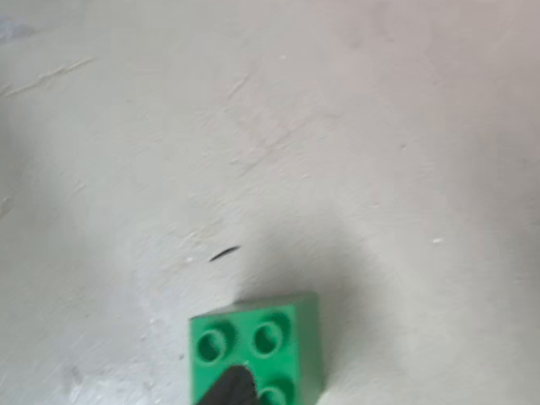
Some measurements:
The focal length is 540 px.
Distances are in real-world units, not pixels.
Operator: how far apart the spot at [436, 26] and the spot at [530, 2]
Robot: I'd say 41 mm.
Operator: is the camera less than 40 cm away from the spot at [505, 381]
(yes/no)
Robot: yes
